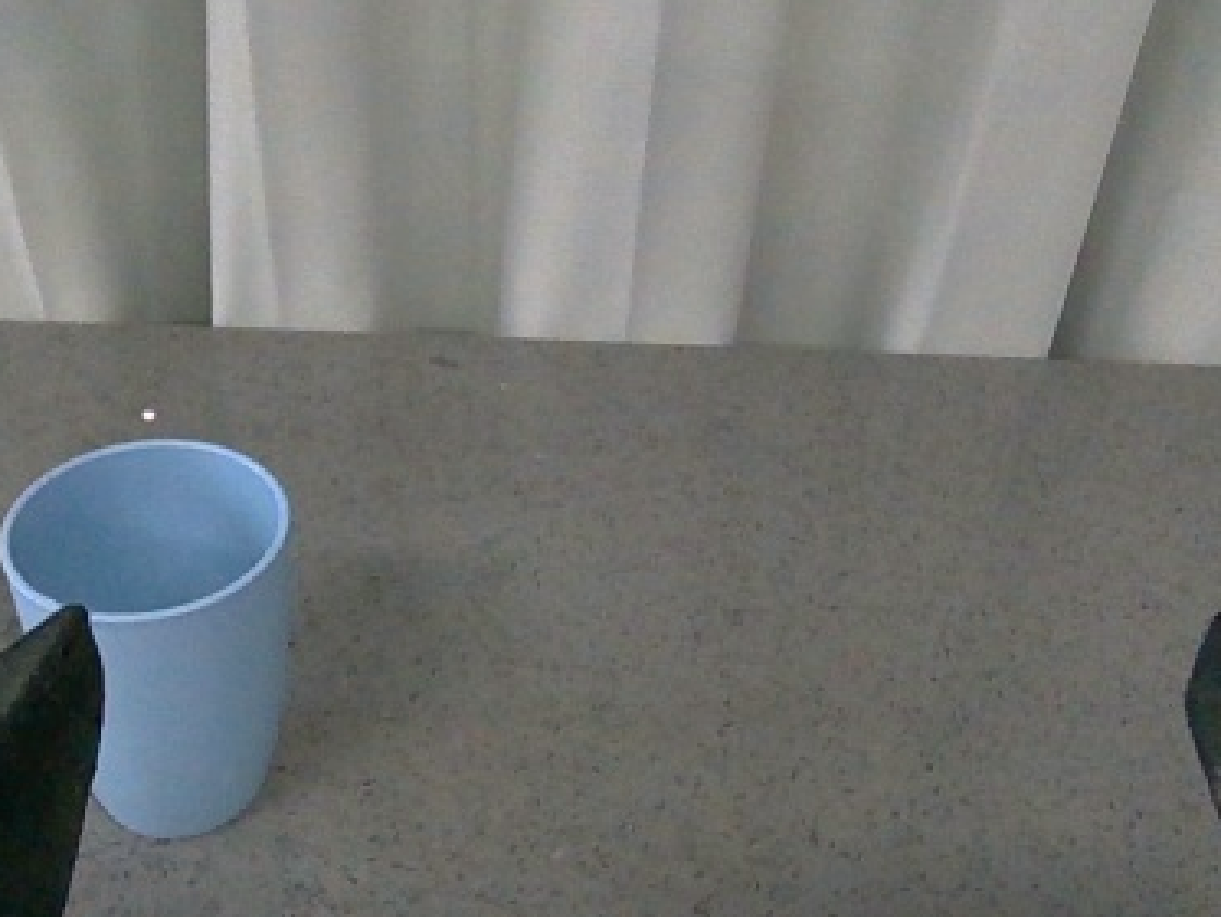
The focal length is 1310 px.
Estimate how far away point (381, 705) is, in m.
0.454
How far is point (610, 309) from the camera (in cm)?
67.1
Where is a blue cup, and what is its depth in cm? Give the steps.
Location: (168, 535)
Opposite edges: (115, 447), (237, 813)
Size in pixels = √((237 − 115)² + (813 − 447)²) = 386 px
Actual size ≈ 11.9 cm
Depth = focal length × actual size ÷ size in pixels = 1310 × 11.9 ÷ 386 = 40.4 cm
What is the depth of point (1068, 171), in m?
0.614
